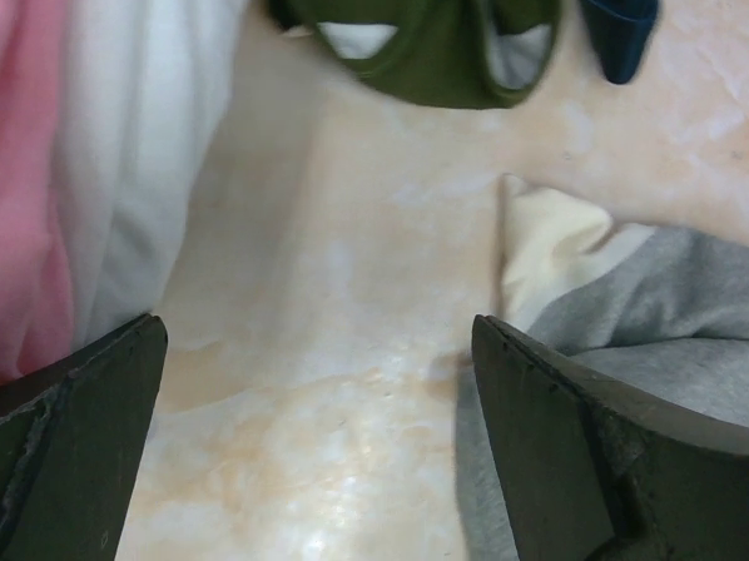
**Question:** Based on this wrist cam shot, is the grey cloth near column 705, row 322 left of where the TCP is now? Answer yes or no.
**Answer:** No.

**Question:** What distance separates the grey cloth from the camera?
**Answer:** 237 mm.

